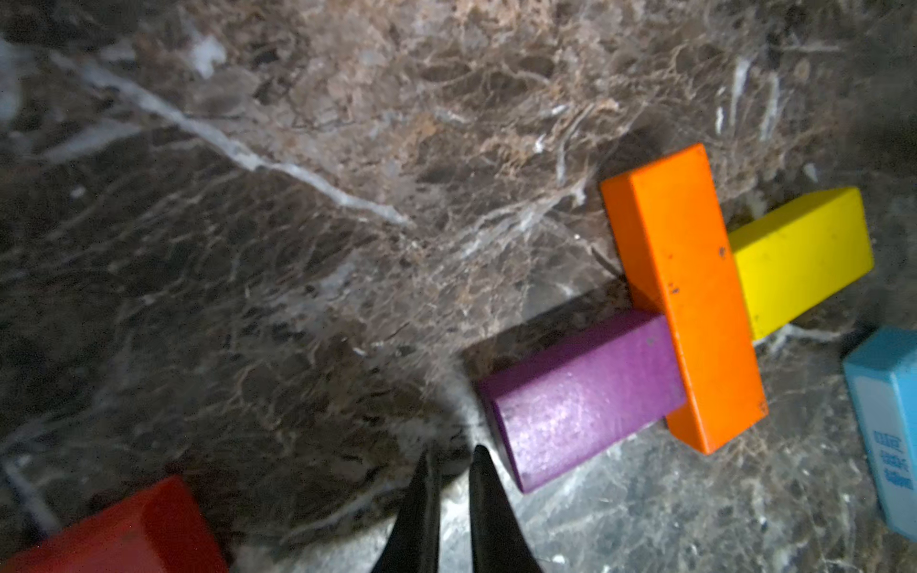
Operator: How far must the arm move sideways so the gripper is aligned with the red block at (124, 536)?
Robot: Left by 2.7 inches.
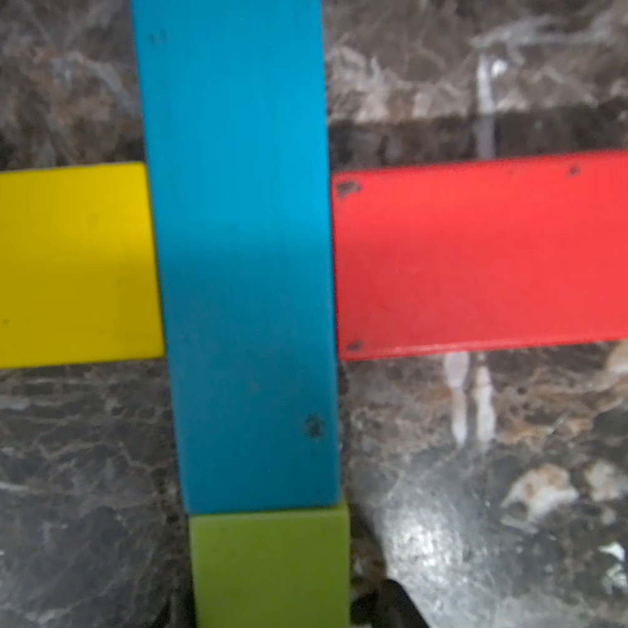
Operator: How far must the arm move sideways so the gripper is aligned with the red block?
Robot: Right by 1.5 inches.
